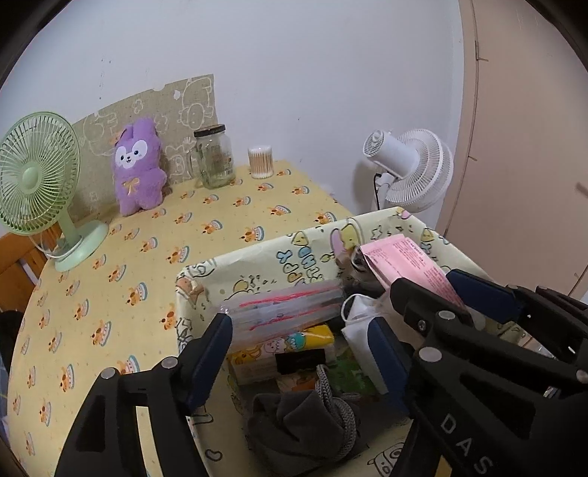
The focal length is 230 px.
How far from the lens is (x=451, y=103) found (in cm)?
74.0

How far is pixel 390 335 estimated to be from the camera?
0.084 m

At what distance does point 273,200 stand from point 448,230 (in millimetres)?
1072

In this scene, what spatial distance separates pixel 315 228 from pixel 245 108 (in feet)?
1.703

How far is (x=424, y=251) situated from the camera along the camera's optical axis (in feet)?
0.548

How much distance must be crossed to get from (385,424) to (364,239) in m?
0.150

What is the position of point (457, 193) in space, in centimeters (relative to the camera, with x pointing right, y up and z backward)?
(81.3, 24.6, -93.2)

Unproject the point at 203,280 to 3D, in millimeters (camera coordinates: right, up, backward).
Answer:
(-59, -26, -139)

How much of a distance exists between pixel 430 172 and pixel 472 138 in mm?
554

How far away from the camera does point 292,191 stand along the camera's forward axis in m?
0.451

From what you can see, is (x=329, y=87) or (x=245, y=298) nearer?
(x=245, y=298)

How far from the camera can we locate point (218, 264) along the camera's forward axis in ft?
0.466

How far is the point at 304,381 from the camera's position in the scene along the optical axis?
132 mm

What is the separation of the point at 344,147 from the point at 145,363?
0.755 meters

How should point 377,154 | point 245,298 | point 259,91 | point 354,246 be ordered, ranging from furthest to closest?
point 377,154 > point 259,91 > point 354,246 > point 245,298

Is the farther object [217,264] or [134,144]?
[134,144]

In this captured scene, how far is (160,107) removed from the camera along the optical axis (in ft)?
1.419

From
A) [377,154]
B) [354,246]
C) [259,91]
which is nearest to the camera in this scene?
[354,246]

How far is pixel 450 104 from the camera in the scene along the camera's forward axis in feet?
2.462

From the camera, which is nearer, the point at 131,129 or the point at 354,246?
the point at 354,246

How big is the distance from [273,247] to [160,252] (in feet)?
0.839

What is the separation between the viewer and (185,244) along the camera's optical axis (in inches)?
13.00

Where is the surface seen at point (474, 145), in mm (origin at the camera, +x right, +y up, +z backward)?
(814, 448, -750)
